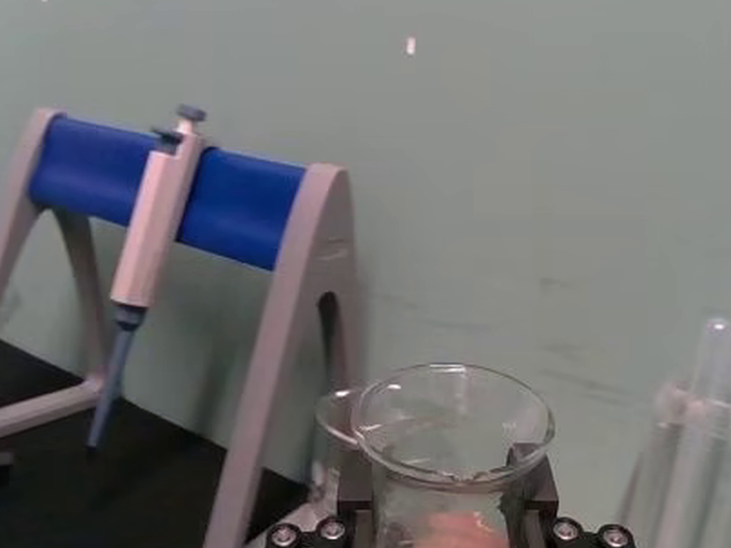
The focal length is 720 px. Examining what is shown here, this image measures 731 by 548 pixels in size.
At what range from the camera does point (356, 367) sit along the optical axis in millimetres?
521

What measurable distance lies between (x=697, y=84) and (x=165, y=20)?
17.53 inches

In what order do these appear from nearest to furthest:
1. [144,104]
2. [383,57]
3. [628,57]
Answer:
1. [628,57]
2. [383,57]
3. [144,104]

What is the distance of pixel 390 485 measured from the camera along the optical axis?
14.4cm

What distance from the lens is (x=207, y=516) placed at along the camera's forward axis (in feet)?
1.775

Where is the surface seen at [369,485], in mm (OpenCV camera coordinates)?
(1, 43, 149)

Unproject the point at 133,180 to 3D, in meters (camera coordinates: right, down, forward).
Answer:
(-0.165, -0.067, 0.518)

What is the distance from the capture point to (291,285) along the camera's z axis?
1.432 ft

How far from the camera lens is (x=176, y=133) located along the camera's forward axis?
46.9 centimetres

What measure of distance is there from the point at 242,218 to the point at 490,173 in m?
0.168

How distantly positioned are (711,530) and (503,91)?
0.989 feet

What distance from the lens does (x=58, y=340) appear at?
0.764 meters

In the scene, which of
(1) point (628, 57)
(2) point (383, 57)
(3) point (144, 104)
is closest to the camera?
(1) point (628, 57)

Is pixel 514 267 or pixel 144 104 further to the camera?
pixel 144 104

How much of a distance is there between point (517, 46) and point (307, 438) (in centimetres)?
35.0

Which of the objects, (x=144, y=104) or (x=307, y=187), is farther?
(x=144, y=104)

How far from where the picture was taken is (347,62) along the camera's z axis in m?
0.529

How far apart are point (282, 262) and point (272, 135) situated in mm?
174

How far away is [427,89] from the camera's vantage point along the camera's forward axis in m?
0.495

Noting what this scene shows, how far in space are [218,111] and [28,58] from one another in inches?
10.48

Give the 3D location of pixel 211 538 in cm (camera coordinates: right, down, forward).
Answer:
(-9.3, 16.1, 44.7)

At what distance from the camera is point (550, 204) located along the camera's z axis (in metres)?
0.456
